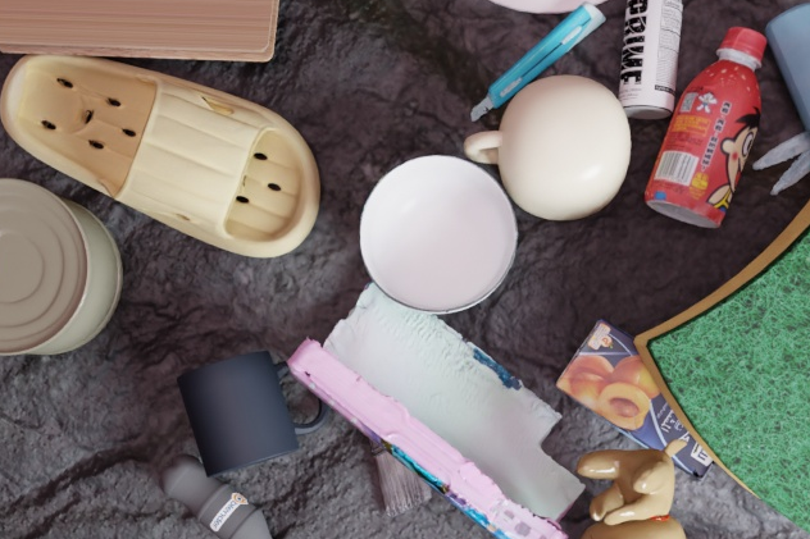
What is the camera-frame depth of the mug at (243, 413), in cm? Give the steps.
Edges: (196, 445), (326, 405)
True size across the view ~ 10.2 cm
Apparent size = sqrt((326 - 196)**2 + (445 - 405)**2) = 136 px
Focal length ~ 1180 px
Distance from the camera = focal length * true size / apparent size = 1180 * 10.2 / 136 = 88.5 cm
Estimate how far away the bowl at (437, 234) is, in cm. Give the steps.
Edges: (437, 155), (437, 314)
True size across the view ~ 11.6 cm
Apparent size = 314 - 155 = 159 px
Distance from the camera = focal length * true size / apparent size = 1180 * 11.6 / 159 = 86.1 cm
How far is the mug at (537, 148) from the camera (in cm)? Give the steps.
Edges: (613, 93), (509, 197)
True size across the view ~ 10.5 cm
Apparent size = sqrt((613 - 509)**2 + (197 - 93)**2) = 147 px
Distance from the camera = focal length * true size / apparent size = 1180 * 10.5 / 147 = 84.3 cm
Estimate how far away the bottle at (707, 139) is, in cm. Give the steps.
Edges: (748, 27), (680, 221)
True size across the view ~ 14.8 cm
Apparent size = sqrt((748 - 680)**2 + (221 - 27)**2) = 206 px
Distance from the camera = focal length * true size / apparent size = 1180 * 14.8 / 206 = 84.8 cm
